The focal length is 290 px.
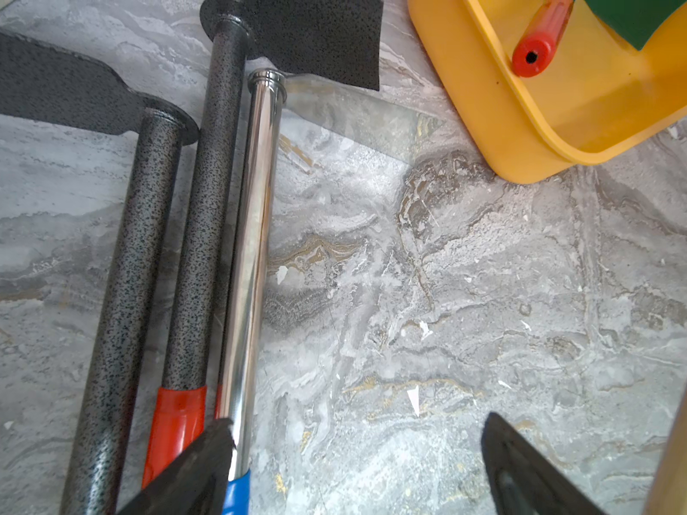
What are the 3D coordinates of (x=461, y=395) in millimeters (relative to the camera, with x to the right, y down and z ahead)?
(92, 100, 218)

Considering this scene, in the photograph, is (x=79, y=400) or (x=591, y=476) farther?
(x=591, y=476)

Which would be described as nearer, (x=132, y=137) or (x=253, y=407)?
(x=253, y=407)

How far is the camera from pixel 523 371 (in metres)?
0.23

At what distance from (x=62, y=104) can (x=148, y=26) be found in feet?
0.31

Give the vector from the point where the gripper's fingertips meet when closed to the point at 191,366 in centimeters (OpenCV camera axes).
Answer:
(-8.7, 0.3, 6.6)

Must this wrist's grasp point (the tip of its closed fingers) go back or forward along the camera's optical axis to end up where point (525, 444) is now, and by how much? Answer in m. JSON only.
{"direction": "back", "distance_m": 0.019}

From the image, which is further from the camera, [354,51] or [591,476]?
[591,476]

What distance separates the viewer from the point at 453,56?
0.798 ft

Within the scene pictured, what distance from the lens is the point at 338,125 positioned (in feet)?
0.79

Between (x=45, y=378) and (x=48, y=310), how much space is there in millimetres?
35

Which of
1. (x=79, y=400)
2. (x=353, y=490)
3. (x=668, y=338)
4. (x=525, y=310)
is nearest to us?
(x=79, y=400)

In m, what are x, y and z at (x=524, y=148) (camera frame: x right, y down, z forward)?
(0.141, -0.079, 0.219)

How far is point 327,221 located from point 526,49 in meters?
0.17

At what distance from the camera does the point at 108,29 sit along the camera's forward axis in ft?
0.70

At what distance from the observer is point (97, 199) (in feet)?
0.62

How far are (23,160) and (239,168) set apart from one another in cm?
12.1

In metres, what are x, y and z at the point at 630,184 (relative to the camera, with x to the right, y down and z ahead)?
(0.331, -0.078, 0.318)

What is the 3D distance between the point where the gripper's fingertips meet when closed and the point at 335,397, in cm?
11.0

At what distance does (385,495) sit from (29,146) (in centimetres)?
30.7

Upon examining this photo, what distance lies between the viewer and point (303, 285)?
0.681 ft

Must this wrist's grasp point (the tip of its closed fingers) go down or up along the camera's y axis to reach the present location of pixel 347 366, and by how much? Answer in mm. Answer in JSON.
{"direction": "down", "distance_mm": 20}

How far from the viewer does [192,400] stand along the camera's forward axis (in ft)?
0.52

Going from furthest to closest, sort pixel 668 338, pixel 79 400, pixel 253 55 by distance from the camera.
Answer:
pixel 668 338, pixel 253 55, pixel 79 400

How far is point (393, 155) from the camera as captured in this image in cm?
24.7

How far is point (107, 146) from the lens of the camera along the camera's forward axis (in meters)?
0.20

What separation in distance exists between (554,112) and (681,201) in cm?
20.4
